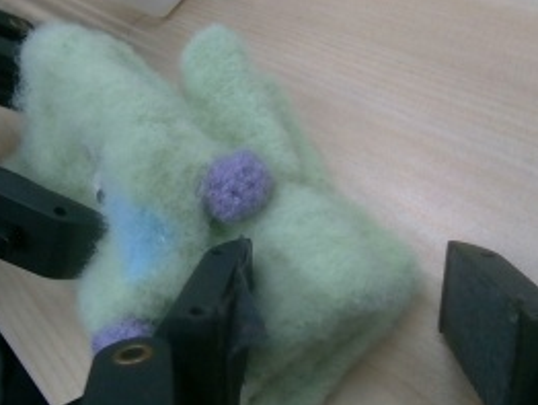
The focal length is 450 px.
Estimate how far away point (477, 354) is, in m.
0.081
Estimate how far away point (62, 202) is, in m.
0.103
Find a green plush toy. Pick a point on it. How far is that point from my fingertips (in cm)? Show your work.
Where the fingertips would meet: at (342, 279), depth ≈ 11.2 cm
Green plush toy: at (191, 163), depth ≈ 11.6 cm
Forward = object depth - fingertip depth = 11.6 - 11.2 = 0.4 cm
Right of the fingertips ≈ -3.9 cm
Down from the fingertips ≈ -3.0 cm
Distance = √(forward² + right² + down²) = √(0.4² + (-3.9)² + (-3.0)²) = 4.9 cm
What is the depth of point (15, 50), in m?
0.142
